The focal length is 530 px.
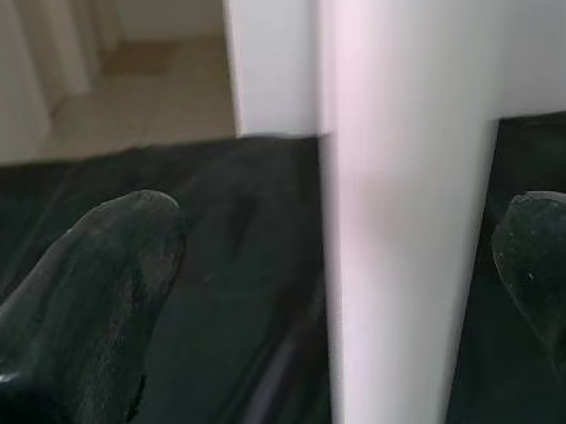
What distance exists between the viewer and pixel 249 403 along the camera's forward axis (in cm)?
34.1

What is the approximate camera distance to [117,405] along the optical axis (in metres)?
0.071

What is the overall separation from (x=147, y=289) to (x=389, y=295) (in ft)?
0.208

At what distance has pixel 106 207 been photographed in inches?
3.41

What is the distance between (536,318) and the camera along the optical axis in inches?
3.35

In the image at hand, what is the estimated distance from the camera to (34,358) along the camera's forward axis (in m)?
0.059

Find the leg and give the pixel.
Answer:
(398, 203)

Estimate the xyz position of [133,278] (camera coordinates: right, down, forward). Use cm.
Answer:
(-2.1, 0.9, 7.6)

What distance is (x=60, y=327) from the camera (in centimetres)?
6.3

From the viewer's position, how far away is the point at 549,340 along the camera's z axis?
0.081m

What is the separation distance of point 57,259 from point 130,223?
14 millimetres

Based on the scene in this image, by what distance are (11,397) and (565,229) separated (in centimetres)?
7.7

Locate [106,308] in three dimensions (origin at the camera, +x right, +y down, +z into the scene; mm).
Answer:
(-22, 12, 68)

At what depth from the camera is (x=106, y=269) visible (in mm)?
71
